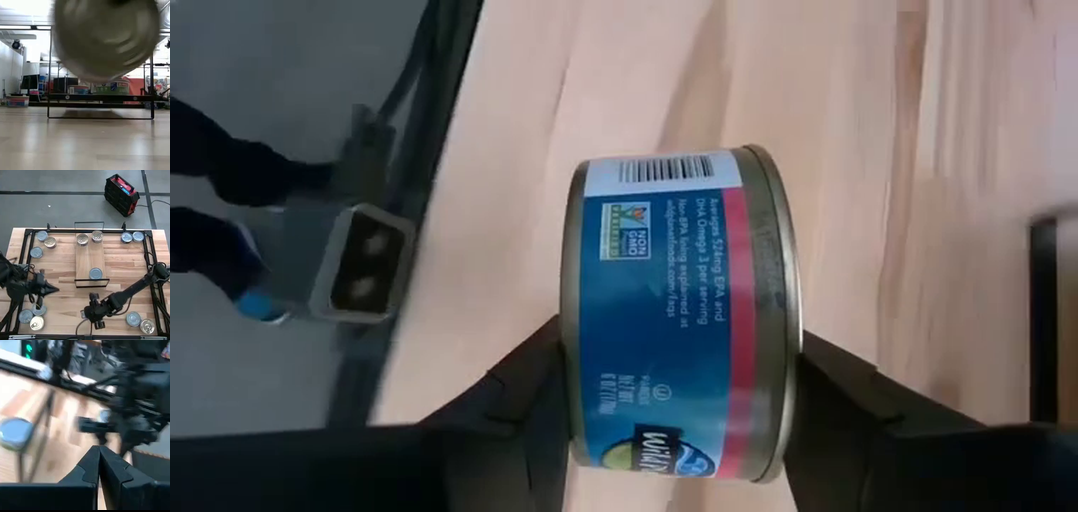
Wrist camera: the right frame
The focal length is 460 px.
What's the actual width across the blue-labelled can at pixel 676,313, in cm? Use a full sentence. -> From the image, the width of the blue-labelled can at pixel 676,313 is estimated at 4.3 cm.
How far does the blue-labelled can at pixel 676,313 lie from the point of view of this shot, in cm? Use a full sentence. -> The range from the camera to the blue-labelled can at pixel 676,313 is 8.5 cm.
